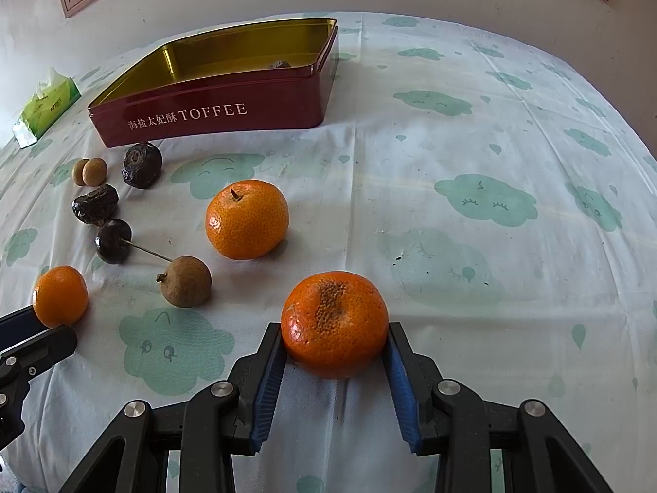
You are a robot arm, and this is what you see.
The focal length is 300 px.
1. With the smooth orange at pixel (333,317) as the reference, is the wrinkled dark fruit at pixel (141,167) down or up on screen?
Up.
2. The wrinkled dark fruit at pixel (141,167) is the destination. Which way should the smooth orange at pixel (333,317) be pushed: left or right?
Left.
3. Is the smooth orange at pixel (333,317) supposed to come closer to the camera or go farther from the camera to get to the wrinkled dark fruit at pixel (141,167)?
Farther.
